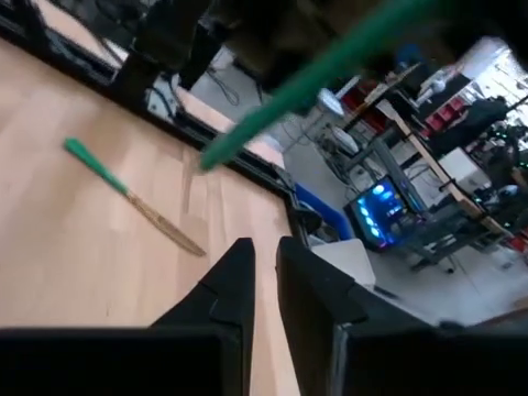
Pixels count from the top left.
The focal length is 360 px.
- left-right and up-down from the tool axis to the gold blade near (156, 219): 0.100m left / 0.133m down.
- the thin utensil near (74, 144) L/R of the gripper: Left.
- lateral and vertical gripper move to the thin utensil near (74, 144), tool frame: 0.203m left / 0.040m down.
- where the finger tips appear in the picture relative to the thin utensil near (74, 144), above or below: Below.
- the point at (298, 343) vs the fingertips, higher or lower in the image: Lower.
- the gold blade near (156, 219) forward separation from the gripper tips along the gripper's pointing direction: 0.327m.
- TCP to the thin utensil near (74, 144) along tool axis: 0.349m.
